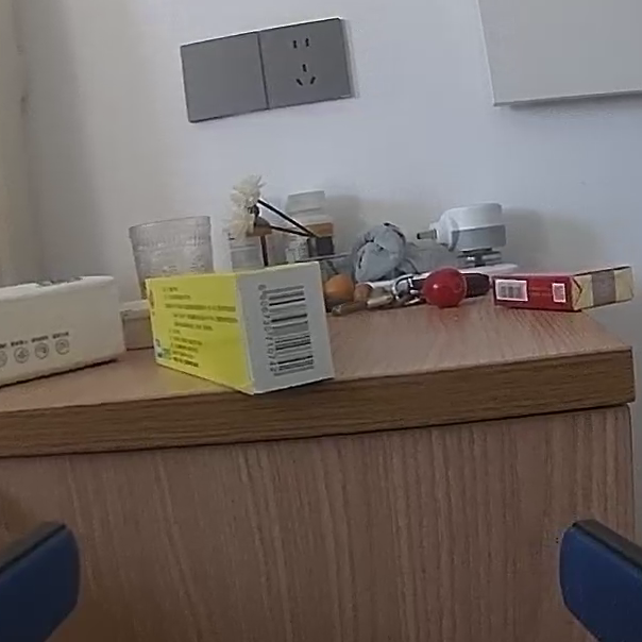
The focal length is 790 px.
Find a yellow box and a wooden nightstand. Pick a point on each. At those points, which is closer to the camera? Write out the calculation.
Yellow box: at (256, 333), depth ≈ 33.4 cm
Wooden nightstand: at (327, 563), depth ≈ 37.6 cm
Comparison: 33.4 < 37.6
Closer to the camera: yellow box
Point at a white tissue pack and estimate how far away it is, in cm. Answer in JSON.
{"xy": [20, 333], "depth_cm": 47.1}
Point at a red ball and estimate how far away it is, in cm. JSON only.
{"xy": [445, 285], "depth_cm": 57.6}
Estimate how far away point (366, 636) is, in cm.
37.8
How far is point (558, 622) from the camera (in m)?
0.361
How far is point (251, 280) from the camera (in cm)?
33.1
